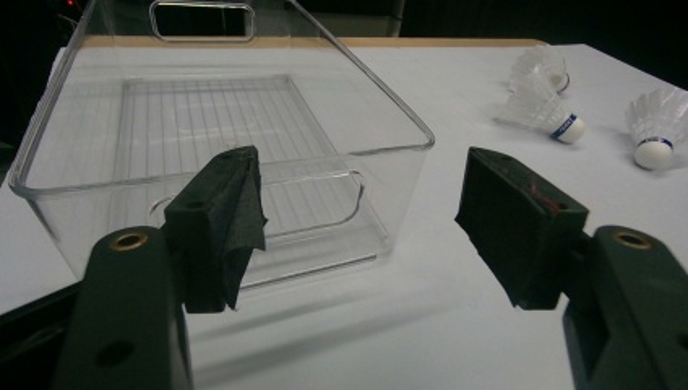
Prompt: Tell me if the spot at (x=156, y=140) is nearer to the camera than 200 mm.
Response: No

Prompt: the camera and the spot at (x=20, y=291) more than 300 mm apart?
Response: No

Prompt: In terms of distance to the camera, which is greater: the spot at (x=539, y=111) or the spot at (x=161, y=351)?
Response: The spot at (x=539, y=111)

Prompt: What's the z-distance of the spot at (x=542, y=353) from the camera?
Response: 174 mm

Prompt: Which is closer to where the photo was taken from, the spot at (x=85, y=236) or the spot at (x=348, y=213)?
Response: The spot at (x=85, y=236)

